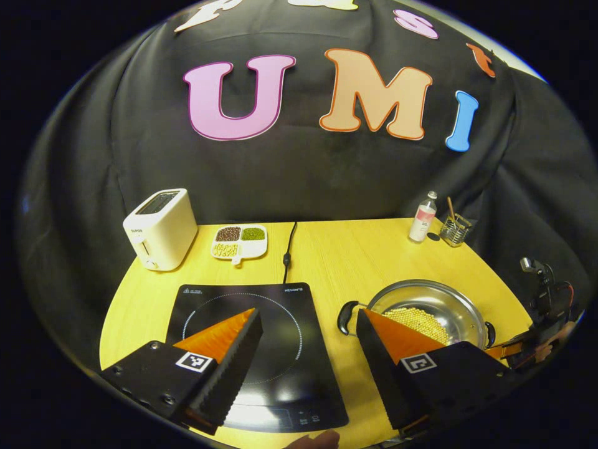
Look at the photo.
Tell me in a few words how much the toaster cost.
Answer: Can't tell from the photo.
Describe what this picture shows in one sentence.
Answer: A fisheye view past two gripper fingers shows a yellowish table with kitchen items on it, including a toaster, a cooktop and a metal pot, in front of a dark curtain with colourful letters.
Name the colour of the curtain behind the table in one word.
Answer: Black
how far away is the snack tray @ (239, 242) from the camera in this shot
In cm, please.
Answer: 52.7 cm.
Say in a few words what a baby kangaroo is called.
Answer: A joey.
